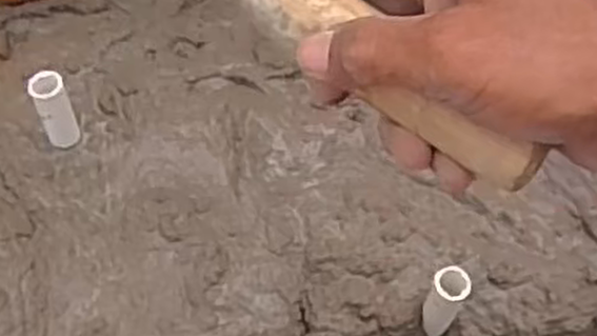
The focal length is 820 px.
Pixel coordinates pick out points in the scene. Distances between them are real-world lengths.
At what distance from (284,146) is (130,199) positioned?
0.120m

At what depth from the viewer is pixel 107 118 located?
2.073 ft

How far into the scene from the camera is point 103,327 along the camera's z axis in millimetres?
553

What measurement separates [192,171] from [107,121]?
0.247ft

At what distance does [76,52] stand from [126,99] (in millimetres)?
61

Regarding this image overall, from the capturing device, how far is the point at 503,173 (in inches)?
10.63

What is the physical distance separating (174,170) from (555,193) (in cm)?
28.8

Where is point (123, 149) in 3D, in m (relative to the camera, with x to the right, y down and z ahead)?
(-0.130, -0.014, 0.623)

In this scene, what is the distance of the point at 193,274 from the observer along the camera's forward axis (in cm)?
57.1

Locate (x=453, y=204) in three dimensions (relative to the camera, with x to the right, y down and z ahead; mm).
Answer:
(116, 28, 615)

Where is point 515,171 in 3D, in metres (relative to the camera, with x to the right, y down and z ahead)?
(0.071, 0.001, 0.266)

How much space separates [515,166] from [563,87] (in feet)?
0.130

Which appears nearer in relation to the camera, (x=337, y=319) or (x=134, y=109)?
(x=337, y=319)

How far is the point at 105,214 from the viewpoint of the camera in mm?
598

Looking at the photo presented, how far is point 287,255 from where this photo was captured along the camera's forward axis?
0.589 m

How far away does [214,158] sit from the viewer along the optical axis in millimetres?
626

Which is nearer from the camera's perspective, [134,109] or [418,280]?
[418,280]

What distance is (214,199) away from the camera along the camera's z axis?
0.605m

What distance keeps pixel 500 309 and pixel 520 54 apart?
37.8 centimetres

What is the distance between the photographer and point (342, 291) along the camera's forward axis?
1.894 ft
